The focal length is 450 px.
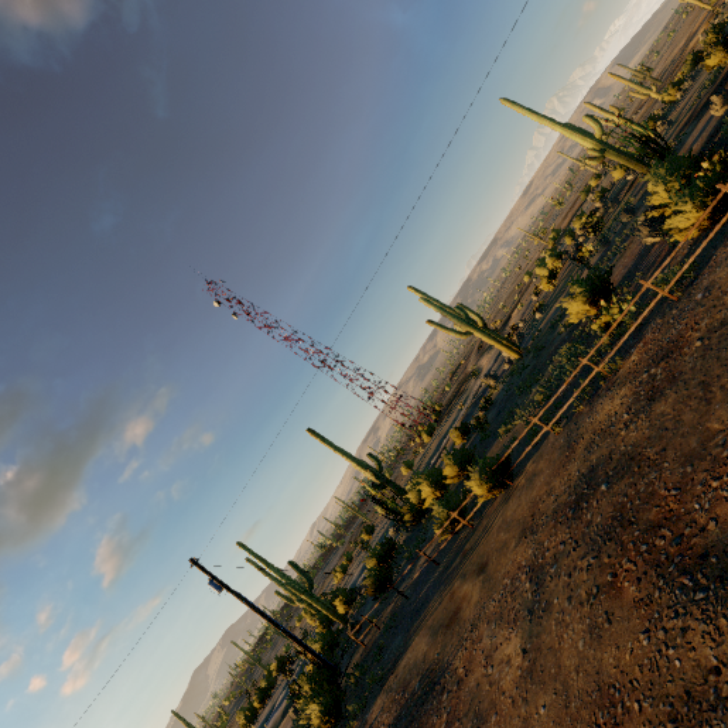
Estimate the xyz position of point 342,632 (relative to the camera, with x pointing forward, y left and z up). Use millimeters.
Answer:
(28822, 1359, -17255)

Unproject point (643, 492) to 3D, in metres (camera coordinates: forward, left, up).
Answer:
(7.76, -4.68, -2.16)

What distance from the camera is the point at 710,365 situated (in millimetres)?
8282

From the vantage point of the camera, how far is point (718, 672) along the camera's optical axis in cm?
461

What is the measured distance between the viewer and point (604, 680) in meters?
5.92

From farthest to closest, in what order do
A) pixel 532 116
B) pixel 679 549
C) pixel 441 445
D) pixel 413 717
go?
pixel 441 445 > pixel 532 116 > pixel 413 717 > pixel 679 549

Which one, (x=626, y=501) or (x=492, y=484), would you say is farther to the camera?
(x=492, y=484)

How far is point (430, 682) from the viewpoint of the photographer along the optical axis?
1154 centimetres

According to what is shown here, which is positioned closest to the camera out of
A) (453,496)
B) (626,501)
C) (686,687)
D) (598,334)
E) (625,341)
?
(686,687)

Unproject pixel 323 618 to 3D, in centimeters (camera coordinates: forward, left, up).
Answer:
(3607, 329, -2049)

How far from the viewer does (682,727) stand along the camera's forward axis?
15.2 feet

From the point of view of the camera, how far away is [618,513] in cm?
808

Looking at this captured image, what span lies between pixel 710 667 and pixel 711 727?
552 millimetres

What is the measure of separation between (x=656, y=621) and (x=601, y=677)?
1.09 m

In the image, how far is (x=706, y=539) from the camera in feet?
19.1

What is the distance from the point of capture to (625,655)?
5842 millimetres

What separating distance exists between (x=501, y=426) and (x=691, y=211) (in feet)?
42.0

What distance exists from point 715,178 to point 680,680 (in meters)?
12.5

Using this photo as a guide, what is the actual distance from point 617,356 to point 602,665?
9058mm

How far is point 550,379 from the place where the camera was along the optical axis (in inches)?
789

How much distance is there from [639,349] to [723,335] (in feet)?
12.5

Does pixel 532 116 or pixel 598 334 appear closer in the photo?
pixel 598 334
